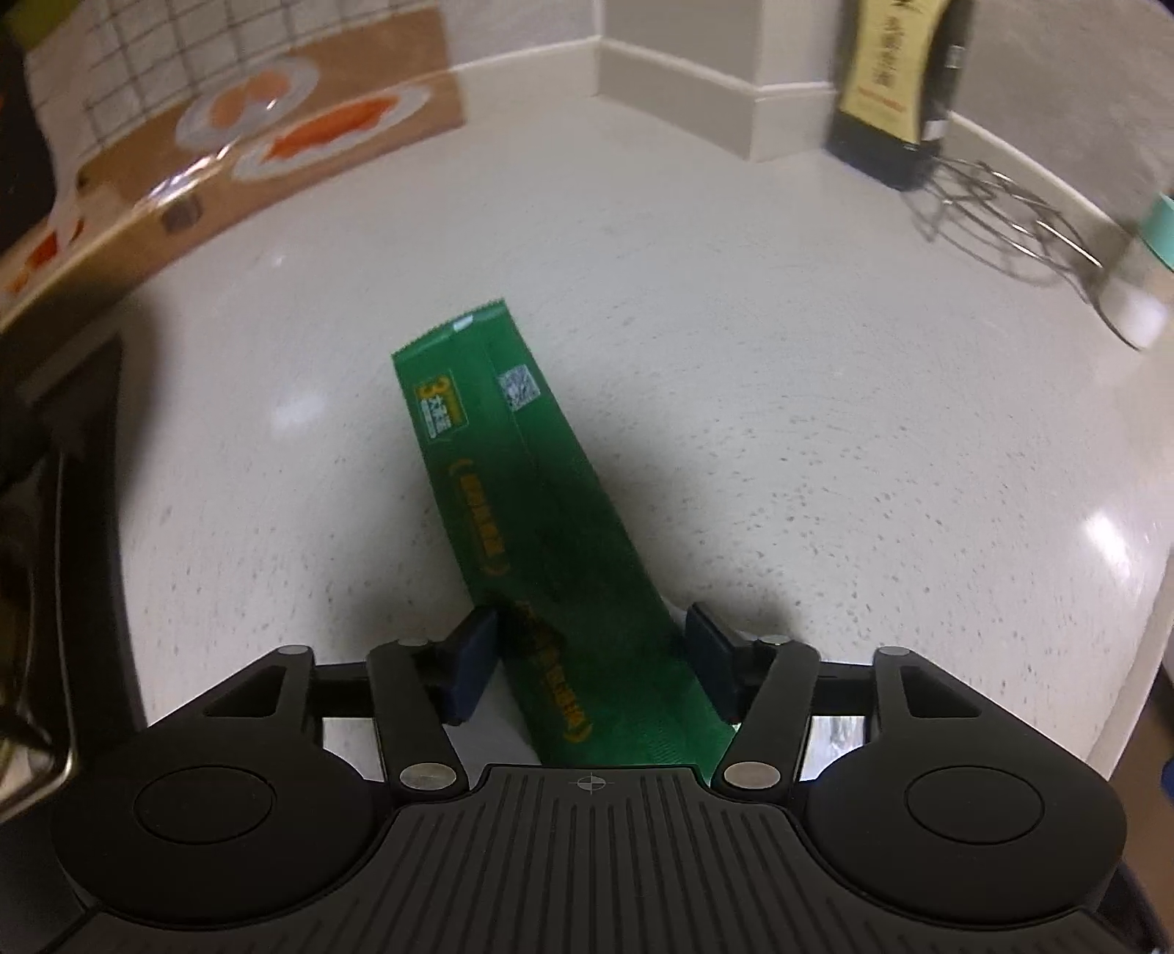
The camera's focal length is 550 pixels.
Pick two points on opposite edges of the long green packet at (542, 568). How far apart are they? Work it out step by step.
Real span ≈ 4.9 cm
Endpoints: (477, 603), (622, 526)
Span in the image = sqrt((622 - 477)^2 + (603 - 526)^2) = 164 px
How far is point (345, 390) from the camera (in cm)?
22.3
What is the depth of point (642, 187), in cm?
30.8
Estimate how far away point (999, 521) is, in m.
0.176
